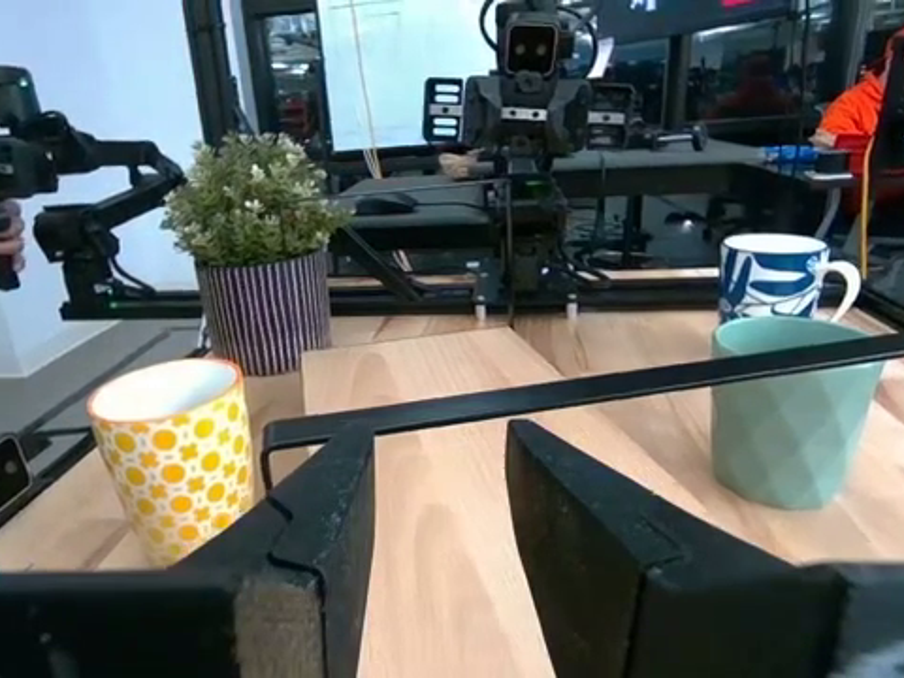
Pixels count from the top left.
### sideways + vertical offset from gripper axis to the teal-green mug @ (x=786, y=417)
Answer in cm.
It's 21.5 cm to the right and 10.7 cm down in the gripper's frame.

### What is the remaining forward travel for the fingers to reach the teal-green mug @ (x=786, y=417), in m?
0.214 m forward.

